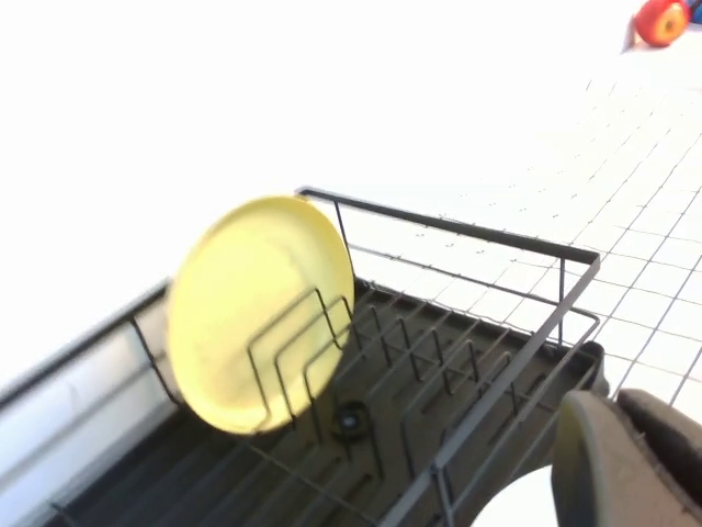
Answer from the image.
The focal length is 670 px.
pixel 181,334 observed depth:
48 cm
pixel 264,467 observed depth:
52 cm
pixel 317,127 observed depth:
65 cm
pixel 253,382 observed depth:
54 cm
